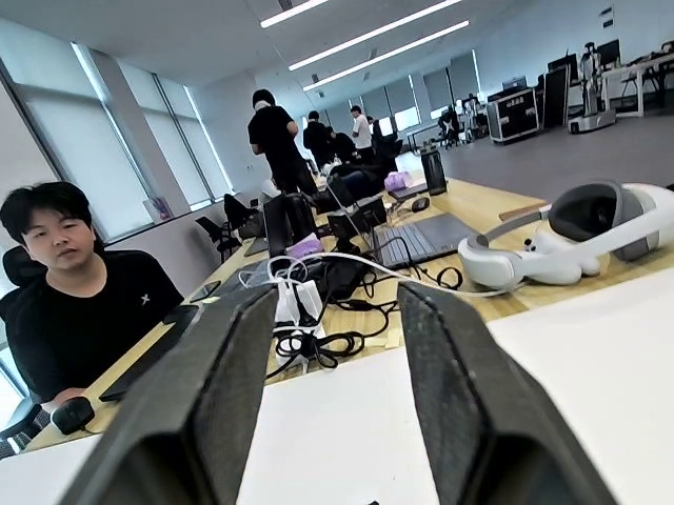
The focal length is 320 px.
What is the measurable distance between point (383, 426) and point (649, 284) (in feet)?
1.273

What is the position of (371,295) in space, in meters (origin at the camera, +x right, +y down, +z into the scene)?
(0.074, 0.051, 0.673)

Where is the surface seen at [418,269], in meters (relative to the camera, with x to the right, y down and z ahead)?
(0.182, -0.003, 0.704)

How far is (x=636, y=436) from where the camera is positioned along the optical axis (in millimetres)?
254

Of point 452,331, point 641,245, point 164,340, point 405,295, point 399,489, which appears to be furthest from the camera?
point 164,340

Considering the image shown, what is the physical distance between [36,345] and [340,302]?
2.852ft

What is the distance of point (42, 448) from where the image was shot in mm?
531

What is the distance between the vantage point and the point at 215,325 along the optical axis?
0.233 feet

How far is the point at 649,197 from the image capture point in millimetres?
444

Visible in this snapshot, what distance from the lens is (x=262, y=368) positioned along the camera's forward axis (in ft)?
0.291

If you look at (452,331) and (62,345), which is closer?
(452,331)

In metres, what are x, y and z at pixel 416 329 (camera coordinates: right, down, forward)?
(0.021, 0.015, 0.084)

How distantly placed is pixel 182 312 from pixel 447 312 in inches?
39.46

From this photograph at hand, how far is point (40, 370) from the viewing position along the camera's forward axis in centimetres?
87.6

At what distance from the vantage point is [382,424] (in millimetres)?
348

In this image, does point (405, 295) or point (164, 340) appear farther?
point (164, 340)

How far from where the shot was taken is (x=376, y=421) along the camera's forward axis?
0.355 m

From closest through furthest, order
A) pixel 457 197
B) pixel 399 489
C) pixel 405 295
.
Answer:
pixel 405 295 < pixel 399 489 < pixel 457 197

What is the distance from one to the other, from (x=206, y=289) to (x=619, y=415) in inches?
43.12

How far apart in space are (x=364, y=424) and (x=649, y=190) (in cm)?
51.6

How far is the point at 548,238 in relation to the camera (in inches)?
20.59

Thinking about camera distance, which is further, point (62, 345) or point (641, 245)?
point (62, 345)

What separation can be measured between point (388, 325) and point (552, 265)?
0.256 meters
